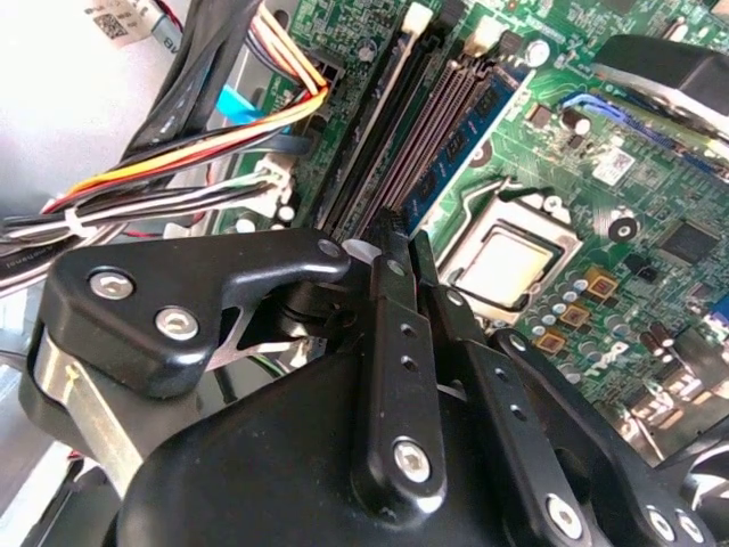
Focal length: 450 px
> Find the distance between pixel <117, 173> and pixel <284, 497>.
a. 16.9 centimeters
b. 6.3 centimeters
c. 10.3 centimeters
c. 10.3 centimeters
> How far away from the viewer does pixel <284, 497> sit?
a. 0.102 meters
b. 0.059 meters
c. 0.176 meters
b. 0.059 meters
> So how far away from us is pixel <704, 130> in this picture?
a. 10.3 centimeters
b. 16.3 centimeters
a. 10.3 centimeters
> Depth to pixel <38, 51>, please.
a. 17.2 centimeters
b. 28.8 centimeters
a. 17.2 centimeters
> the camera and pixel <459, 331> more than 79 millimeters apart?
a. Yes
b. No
a. Yes
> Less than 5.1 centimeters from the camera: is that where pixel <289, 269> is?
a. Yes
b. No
b. No
